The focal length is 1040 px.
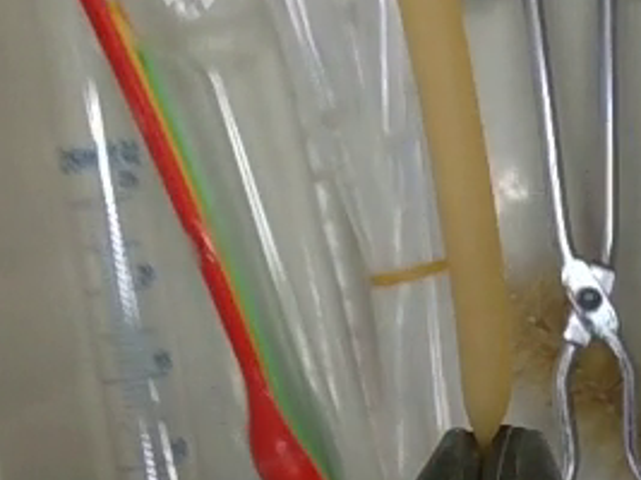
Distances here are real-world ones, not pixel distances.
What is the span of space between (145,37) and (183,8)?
0.036 ft

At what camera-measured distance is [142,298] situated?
0.25 meters

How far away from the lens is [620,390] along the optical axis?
0.744 ft

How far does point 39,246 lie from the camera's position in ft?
0.82

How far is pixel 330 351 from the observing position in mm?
252

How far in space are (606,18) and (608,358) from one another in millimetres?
77

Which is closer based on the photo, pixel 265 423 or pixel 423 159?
pixel 423 159

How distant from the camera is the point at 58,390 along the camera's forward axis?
25.1 centimetres

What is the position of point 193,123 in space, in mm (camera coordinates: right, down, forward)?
(-27, -26, 251)

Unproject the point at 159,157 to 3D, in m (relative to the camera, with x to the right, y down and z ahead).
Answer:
(-0.034, -0.018, 0.250)

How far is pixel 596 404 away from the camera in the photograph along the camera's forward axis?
228 millimetres

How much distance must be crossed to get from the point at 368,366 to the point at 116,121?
79 millimetres

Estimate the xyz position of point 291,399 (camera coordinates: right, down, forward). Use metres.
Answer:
(-0.006, 0.038, 0.254)

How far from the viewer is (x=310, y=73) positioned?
0.806 ft

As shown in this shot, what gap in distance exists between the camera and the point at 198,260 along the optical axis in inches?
9.92

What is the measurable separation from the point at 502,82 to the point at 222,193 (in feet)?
0.23

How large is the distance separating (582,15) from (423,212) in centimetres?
5.9

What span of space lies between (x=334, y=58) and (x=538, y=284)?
0.07m

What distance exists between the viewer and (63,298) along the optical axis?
0.830 feet
